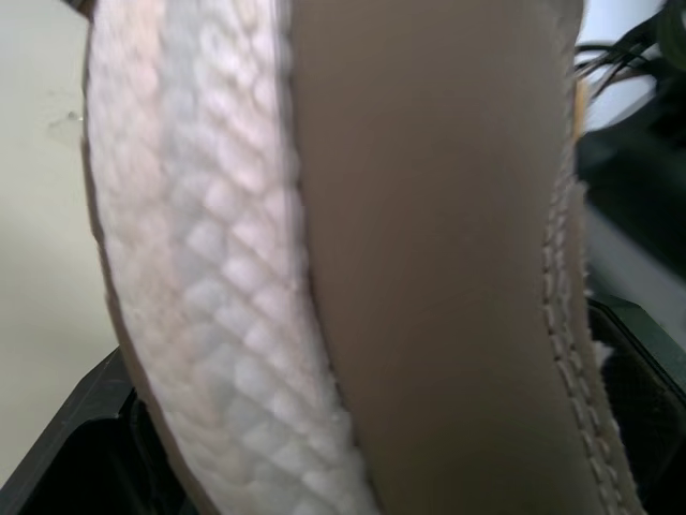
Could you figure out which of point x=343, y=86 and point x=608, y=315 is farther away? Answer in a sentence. Measured from the camera, the farther of point x=343, y=86 and point x=608, y=315 is point x=608, y=315.
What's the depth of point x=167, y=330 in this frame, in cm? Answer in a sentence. From the look of it, point x=167, y=330 is 5.3 cm from the camera.
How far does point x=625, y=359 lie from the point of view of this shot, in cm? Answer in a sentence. The camera is separated from point x=625, y=359 by 6.5 cm.
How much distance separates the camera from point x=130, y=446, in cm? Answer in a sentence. Looking through the camera, point x=130, y=446 is about 6.2 cm away.
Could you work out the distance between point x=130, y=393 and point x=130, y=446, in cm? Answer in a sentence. Measured in 3D, the distance from point x=130, y=393 to point x=130, y=446 is 0.8 cm.
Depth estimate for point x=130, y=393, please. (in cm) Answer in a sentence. From the look of it, point x=130, y=393 is 6.3 cm from the camera.
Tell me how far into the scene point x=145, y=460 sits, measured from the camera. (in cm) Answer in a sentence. From the viewpoint of this photo, point x=145, y=460 is 6.3 cm away.
